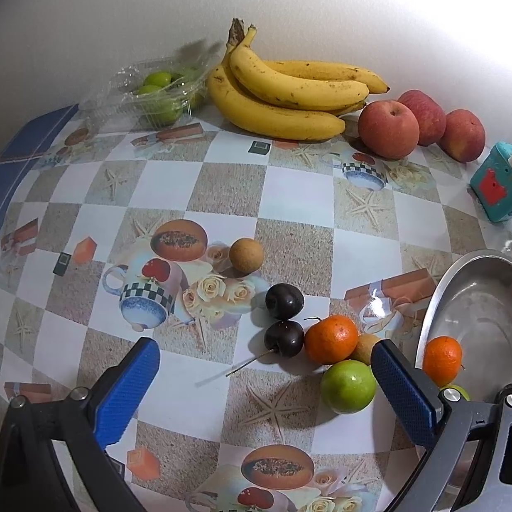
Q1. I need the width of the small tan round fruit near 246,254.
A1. 0.026 metres

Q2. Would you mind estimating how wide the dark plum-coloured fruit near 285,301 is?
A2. 0.027 metres

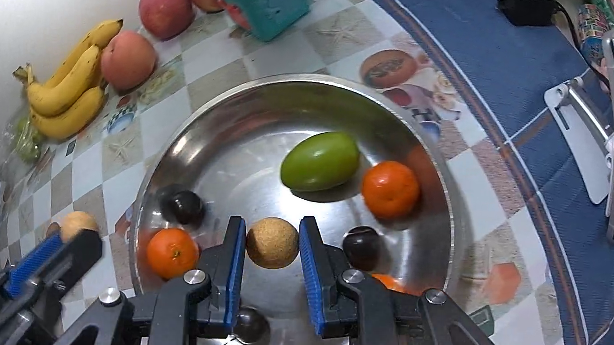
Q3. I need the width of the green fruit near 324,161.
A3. 0.036 metres

